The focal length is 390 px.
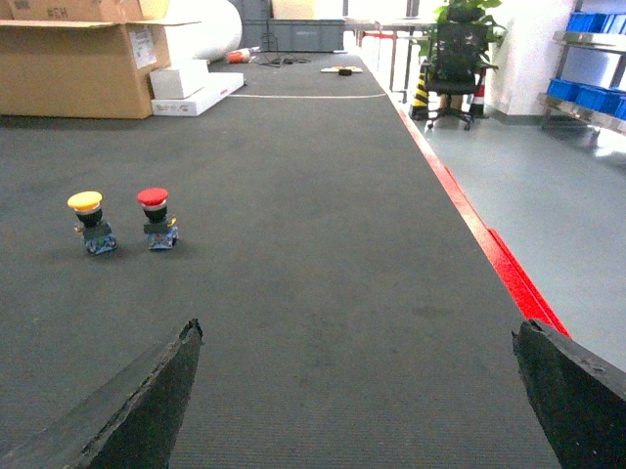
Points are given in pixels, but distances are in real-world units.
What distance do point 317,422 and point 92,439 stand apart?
0.917 ft

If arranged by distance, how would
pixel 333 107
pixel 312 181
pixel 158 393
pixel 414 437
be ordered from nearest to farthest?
1. pixel 158 393
2. pixel 414 437
3. pixel 312 181
4. pixel 333 107

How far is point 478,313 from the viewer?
1.409 ft

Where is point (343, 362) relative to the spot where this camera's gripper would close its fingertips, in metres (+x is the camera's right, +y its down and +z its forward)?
(0.014, 0.089, 0.266)

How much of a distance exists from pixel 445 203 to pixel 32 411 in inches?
24.17

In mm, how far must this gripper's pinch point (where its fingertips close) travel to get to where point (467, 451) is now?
259

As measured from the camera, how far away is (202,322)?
0.410 m

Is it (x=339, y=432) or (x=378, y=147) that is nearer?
(x=339, y=432)

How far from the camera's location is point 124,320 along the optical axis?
411mm

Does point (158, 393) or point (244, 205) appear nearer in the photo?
point (158, 393)

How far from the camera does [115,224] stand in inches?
23.30

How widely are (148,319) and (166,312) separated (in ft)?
0.065

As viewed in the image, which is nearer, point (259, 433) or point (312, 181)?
point (259, 433)

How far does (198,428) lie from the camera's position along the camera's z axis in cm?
30.9

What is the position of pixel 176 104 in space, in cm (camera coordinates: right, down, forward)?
(-42.0, -40.8, 114.9)

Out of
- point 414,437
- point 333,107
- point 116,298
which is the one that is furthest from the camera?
point 333,107

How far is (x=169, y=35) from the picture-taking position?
4.297 ft

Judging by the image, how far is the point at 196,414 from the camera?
0.319 m

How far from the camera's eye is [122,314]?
0.420 metres

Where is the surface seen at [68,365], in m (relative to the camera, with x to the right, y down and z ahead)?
(-0.231, 0.114, 0.360)

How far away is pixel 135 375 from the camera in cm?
7.6

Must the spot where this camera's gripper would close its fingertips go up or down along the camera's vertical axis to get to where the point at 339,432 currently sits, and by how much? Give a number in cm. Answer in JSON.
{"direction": "down", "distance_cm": 12.7}

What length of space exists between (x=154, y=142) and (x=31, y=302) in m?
0.611

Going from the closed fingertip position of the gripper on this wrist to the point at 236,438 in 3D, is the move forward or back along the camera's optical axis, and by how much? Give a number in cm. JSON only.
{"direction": "forward", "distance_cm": 20.2}

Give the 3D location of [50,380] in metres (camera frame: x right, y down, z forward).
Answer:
(-0.238, 0.122, 0.346)

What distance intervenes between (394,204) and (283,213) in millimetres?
193
